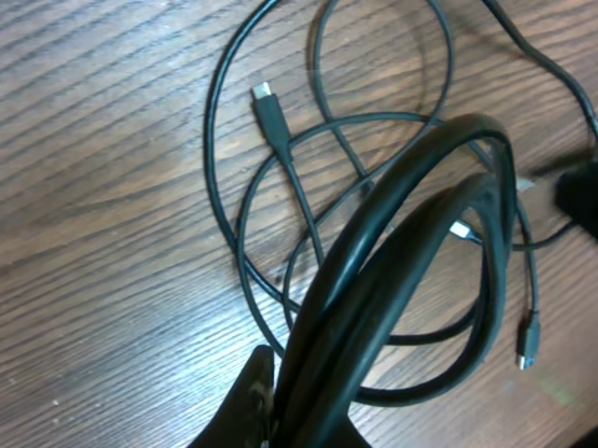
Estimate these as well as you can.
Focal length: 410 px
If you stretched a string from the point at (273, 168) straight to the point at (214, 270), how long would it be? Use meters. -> 0.062
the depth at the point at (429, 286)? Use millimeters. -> 269
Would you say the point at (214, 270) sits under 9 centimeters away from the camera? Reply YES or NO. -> NO
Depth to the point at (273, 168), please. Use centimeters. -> 21.3
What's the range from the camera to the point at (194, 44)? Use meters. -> 0.187
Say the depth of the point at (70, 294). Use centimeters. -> 19.0
